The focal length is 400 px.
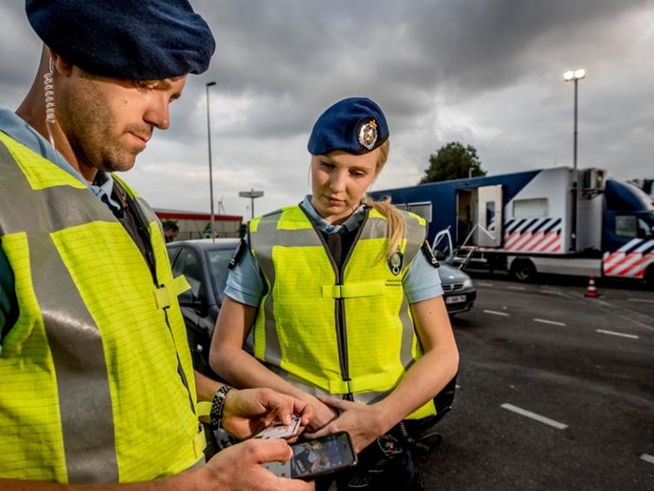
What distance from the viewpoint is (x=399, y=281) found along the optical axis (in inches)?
61.8

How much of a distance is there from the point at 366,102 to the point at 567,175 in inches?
456

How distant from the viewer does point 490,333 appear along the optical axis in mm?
6579

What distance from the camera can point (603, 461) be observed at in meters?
3.01

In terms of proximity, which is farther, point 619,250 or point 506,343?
point 619,250

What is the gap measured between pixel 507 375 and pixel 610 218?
850cm

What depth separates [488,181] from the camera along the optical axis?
12976 millimetres

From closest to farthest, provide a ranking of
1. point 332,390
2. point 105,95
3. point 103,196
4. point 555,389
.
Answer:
point 105,95 < point 103,196 < point 332,390 < point 555,389

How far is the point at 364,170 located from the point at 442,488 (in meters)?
2.33

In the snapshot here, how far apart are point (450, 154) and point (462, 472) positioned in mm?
32786

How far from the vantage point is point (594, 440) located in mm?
3307

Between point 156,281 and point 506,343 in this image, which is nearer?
point 156,281

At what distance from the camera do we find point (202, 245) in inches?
177

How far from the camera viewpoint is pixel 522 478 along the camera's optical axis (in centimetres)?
282

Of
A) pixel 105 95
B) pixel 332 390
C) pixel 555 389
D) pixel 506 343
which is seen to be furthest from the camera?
pixel 506 343

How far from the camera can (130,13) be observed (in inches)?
35.4

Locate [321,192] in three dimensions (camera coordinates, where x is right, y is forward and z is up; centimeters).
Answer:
(-2, 167, 22)

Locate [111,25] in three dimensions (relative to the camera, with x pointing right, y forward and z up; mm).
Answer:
(-460, 873, 470)

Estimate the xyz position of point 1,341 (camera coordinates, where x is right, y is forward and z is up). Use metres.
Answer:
(-0.54, 0.68, -0.16)

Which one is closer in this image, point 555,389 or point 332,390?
point 332,390

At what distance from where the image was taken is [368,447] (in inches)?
58.6

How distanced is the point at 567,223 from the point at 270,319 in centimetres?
1178

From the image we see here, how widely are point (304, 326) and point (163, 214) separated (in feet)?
126
